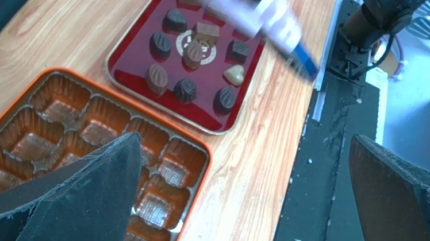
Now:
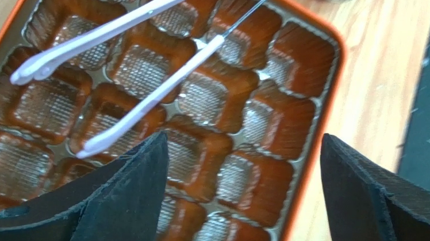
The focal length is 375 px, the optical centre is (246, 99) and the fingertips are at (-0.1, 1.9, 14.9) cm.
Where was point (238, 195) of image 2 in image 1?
out of view
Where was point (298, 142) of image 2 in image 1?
[178, 219]
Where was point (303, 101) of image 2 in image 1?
[183, 193]
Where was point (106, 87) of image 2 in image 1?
[44, 172]
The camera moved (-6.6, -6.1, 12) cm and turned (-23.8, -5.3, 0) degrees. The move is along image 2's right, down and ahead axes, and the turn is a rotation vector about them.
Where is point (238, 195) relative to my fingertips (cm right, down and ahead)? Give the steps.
Same point in image 1: out of view, so can't triangulate
Depth ≈ 23.3 cm
Right of the camera = (x - centre x) * depth / focal length = (238 - 246) * 23.3 / 375 = -0.5 cm
Down from the camera = (y - centre y) * depth / focal length = (195 - 99) * 23.3 / 375 = 6.0 cm
Offset = (right, down, depth) - fingertips = (-0.5, 6.0, 23.3) - (-0.1, 1.9, 14.9) = (-0.4, 4.1, 8.4) cm
Would closing now pinch that exact spot? no
